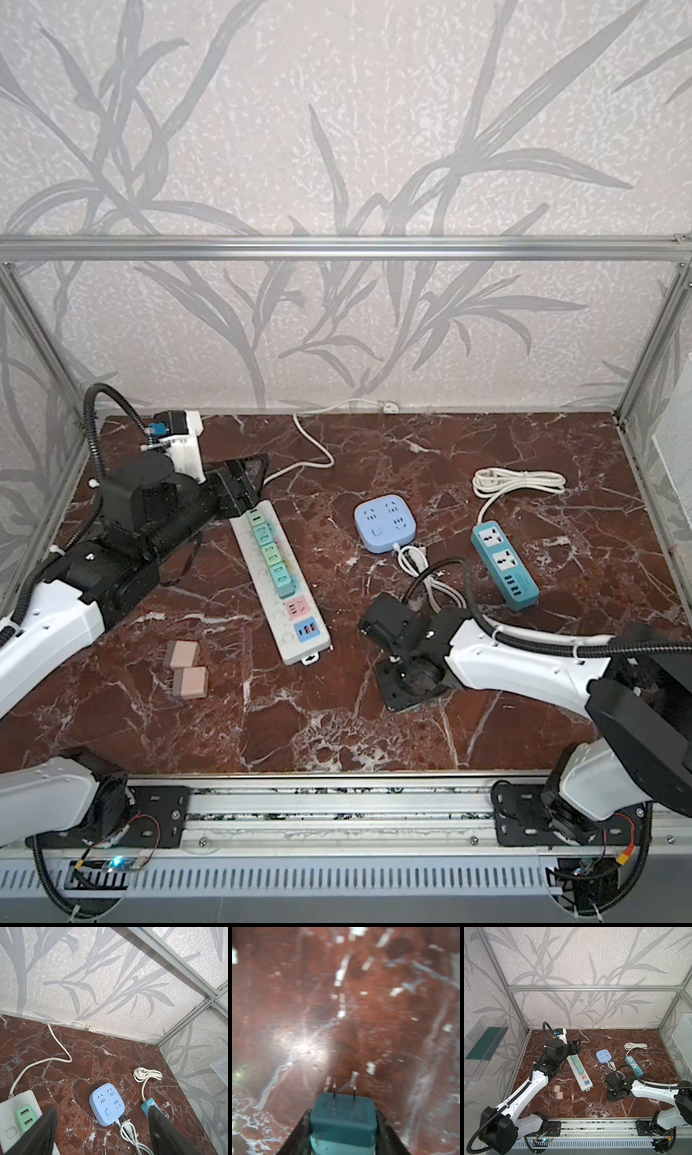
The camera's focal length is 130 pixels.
Input: How far must the fingertips go to be at the blue square socket at (106, 1104), in inches? Round it.
Output: 13
